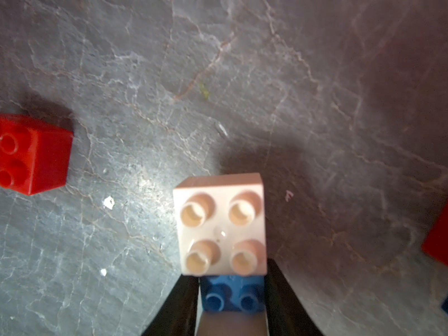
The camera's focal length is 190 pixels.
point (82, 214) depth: 11.8 centimeters
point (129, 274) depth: 12.0 centimeters
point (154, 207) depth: 11.1 centimeters
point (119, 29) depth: 9.8 centimeters
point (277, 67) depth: 9.2 centimeters
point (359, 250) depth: 10.1 centimeters
